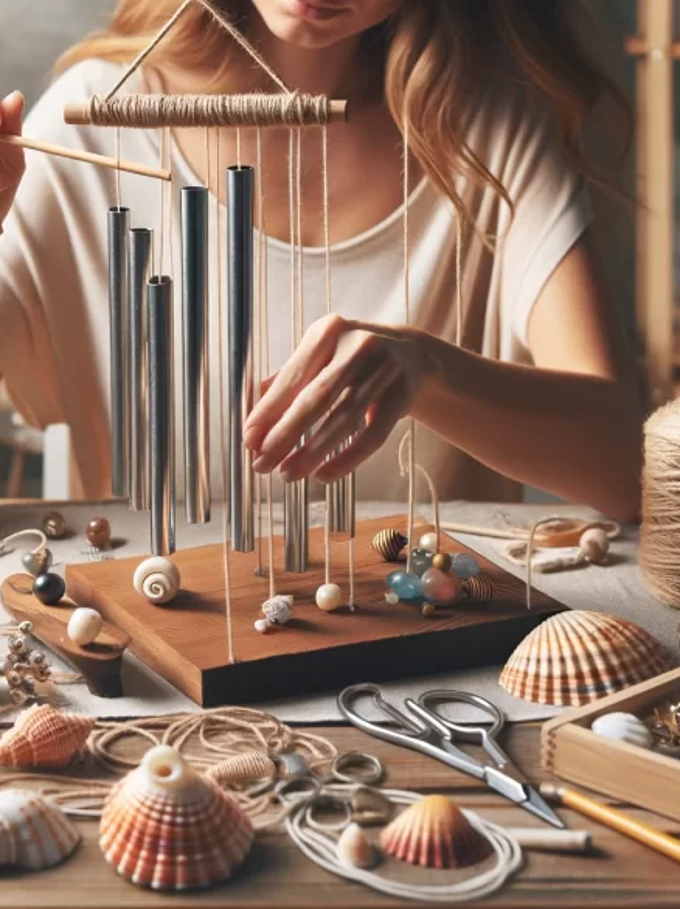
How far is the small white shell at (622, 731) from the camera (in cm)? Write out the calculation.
Edge pixels: (591, 724), (653, 739)
True size ≈ 4.7 cm
Size in the image = sqrt((653 - 591)^2 + (739 - 724)^2) = 64 px
Focal length ≈ 1600 px
Distance from the camera = focal length * true size / size in the image = 1600 * 4.7 / 64 = 117.5 cm
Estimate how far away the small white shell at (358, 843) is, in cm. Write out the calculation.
Edge pixels: (357, 823), (357, 868)
True size ≈ 3.0 cm
Size in the image = 868 - 823 = 45 px
Distance from the camera = focal length * true size / size in the image = 1600 * 3.0 / 45 = 106.7 cm
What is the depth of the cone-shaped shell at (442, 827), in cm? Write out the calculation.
Edge pixels: (378, 843), (488, 843)
True size ≈ 7.4 cm
Size in the image = 488 - 378 = 110 px
Distance from the camera = focal length * true size / size in the image = 1600 * 7.4 / 110 = 107.6 cm
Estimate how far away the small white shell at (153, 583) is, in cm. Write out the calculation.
Edge pixels: (156, 555), (156, 605)
True size ≈ 4.5 cm
Size in the image = 605 - 555 = 50 px
Distance from the camera = focal length * true size / size in the image = 1600 * 4.5 / 50 = 144.0 cm
